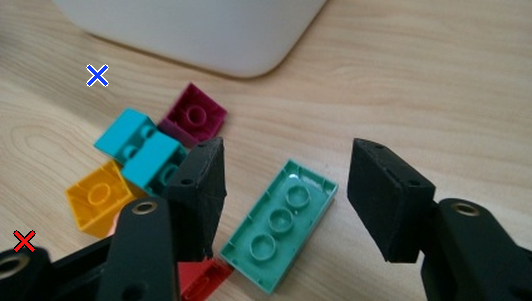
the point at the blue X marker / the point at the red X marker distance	14.7 centimeters
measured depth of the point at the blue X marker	24.8 centimeters
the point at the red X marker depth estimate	17.0 centimeters
